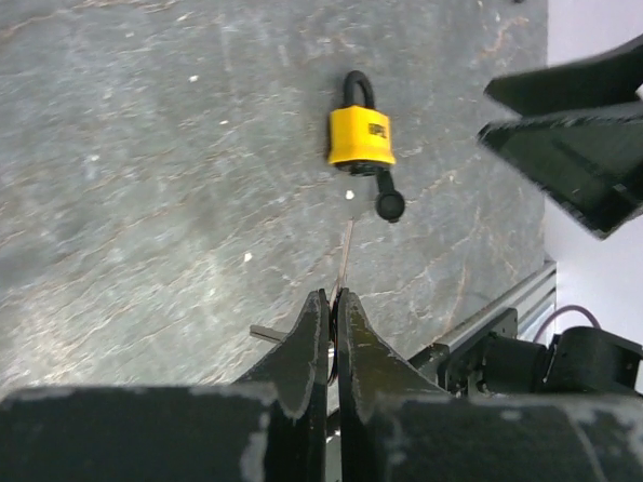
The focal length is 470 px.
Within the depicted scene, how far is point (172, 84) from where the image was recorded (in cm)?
22.4

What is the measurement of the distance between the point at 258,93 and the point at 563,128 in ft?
0.521

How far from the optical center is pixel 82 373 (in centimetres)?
20.1

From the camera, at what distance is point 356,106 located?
29.2cm

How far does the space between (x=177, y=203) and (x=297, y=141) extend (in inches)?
3.56

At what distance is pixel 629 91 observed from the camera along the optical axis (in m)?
0.278

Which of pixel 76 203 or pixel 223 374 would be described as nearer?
pixel 76 203

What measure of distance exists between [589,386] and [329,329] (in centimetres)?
38.7

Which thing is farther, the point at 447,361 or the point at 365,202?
the point at 447,361

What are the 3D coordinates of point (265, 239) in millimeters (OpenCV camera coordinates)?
(-32, -1, 273)

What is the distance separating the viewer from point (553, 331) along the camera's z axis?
0.754m

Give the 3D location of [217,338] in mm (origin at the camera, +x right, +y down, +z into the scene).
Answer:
(-55, 52, 252)

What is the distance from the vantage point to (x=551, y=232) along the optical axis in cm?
72.8

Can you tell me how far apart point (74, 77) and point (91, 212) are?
54mm

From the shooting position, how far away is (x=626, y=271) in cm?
67.1

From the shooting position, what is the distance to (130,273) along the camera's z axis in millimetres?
214

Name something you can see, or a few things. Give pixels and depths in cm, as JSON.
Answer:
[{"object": "padlock", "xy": [360, 136], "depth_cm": 29.2}, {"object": "small black cap", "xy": [388, 206], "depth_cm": 33.7}, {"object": "key", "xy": [345, 257], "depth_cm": 33.0}]

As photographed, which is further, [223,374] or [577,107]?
[577,107]
